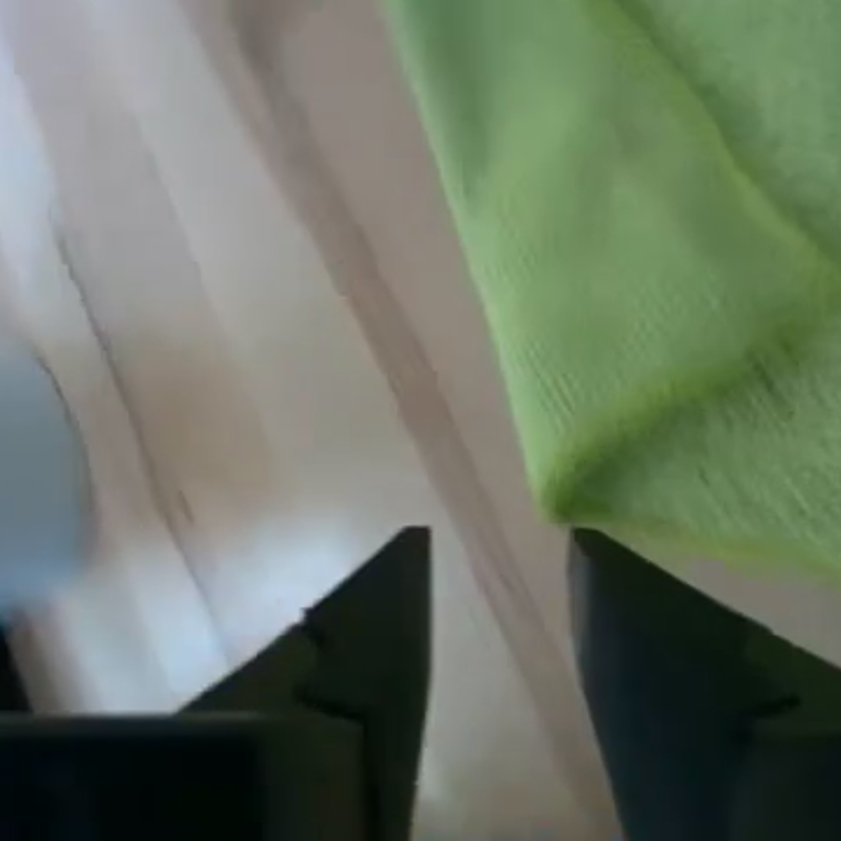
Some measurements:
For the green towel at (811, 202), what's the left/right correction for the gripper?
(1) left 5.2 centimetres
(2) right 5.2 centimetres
2
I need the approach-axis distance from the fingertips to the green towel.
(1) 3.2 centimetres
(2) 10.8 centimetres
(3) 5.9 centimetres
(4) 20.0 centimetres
1
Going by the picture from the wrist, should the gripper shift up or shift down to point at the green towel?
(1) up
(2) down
1
